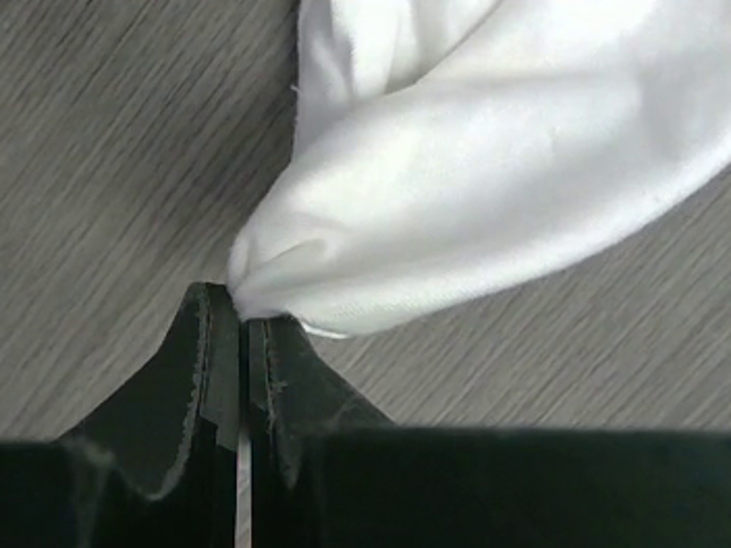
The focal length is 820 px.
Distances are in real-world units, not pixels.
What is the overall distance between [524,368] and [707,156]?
71 mm

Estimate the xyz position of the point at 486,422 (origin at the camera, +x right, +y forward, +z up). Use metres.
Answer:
(0.032, 0.230, -0.040)

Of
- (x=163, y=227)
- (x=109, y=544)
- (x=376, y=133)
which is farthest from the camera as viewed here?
(x=163, y=227)

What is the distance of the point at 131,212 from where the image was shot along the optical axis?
0.194 meters

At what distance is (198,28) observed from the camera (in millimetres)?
181

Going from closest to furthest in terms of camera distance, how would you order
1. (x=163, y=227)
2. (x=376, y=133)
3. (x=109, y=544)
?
(x=109, y=544) → (x=376, y=133) → (x=163, y=227)

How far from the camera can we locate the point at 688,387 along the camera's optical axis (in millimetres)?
236

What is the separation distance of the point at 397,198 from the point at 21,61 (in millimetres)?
92

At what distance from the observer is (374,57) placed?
0.604ft

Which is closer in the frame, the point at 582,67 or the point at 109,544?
the point at 109,544

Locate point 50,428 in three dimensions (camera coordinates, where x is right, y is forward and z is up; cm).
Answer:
(-8.3, 21.0, -4.1)

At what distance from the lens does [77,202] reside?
7.50 inches

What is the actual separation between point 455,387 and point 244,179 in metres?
0.080

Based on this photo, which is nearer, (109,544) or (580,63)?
(109,544)

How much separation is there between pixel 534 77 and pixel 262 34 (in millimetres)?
63

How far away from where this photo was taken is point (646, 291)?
22.3cm

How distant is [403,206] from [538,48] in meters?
0.050

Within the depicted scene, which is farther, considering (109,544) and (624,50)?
(624,50)

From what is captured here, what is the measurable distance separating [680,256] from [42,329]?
0.165 meters

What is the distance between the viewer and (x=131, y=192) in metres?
0.192

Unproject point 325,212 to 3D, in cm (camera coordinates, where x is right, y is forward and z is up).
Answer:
(-0.8, 16.3, 1.2)

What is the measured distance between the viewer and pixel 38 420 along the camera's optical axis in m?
0.209

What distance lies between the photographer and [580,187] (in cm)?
18.5
